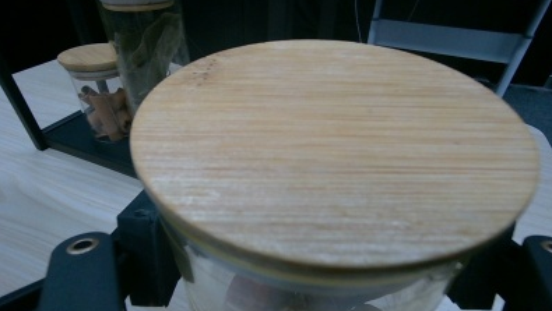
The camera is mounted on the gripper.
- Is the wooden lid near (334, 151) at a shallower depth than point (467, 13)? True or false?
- true
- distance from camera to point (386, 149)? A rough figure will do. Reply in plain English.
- Measured from the camera, point (386, 149) is 6 cm away.
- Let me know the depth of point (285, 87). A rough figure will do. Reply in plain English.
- Measured from the camera, point (285, 87) is 8 cm away.
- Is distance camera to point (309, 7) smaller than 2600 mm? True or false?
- true
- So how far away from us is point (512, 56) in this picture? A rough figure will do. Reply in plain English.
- Seen from the camera, point (512, 56) lies at a depth of 159 cm.
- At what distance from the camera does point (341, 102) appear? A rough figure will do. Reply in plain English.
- The range from the camera to point (341, 102) is 8 cm.
